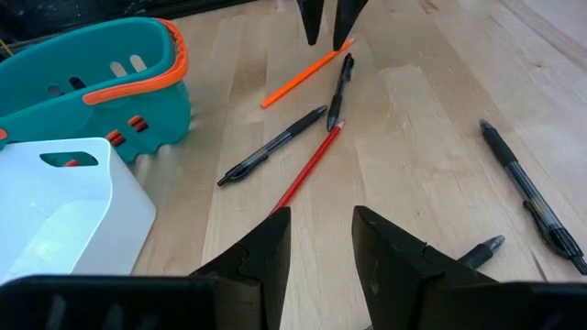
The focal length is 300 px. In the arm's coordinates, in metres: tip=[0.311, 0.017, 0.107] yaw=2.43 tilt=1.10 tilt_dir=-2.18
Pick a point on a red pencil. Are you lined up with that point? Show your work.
Red pencil: at (307, 170)
Spot straight below the gripper: (346, 317)
Error right in the picture: about -0.021 m
Error up in the picture: about 0.127 m
Picture right, in the arm's axes = (cos(yaw), sin(yaw)) = (cos(2.43), sin(2.43)) = (-0.757, 0.653)
Picture up, in the arm's axes = (-sin(yaw), cos(yaw)) = (-0.653, -0.757)
Move = error right * picture right + error up * picture up = -0.021 * (-0.757, 0.653) + 0.127 * (-0.653, -0.757) = (-0.067, -0.110) m
New position = tip + move = (0.311, 0.017) + (-0.067, -0.110) = (0.244, -0.093) m
Distance to move = sqrt((-0.067)^2 + (-0.110)^2) = 0.129 m
Lined up (within 0.02 m)? 0.129 >= 0.02, so no
